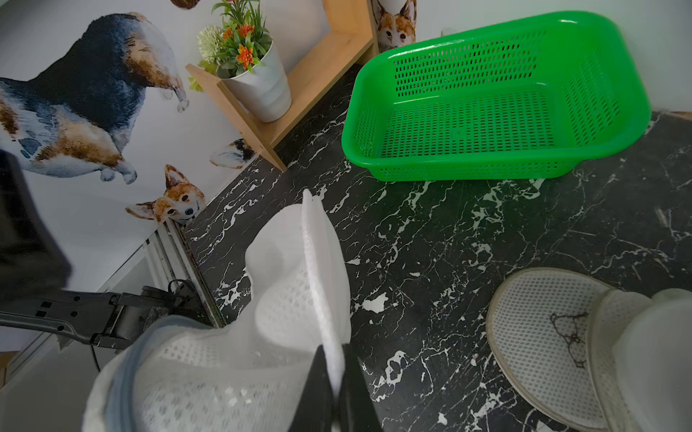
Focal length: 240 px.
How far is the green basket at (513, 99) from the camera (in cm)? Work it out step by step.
Real size ≈ 26.1 cm
Opposite edges: (475, 29), (507, 178)
Size in pixels = √((507 - 475)² + (178 - 29)²) = 152 px
Distance = focal length · real size / size in pixels = 240 · 26.1 / 152 = 41.2 cm
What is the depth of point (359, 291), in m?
0.388
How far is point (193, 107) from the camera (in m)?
0.549
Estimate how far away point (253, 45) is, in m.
0.433
